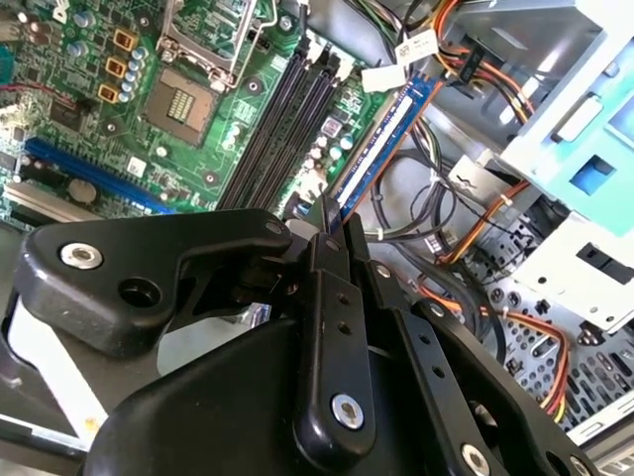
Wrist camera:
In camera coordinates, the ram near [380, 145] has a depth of 0.148 metres.
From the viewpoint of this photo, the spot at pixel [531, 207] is 0.272 metres away.
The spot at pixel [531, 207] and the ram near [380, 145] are 0.177 metres apart.
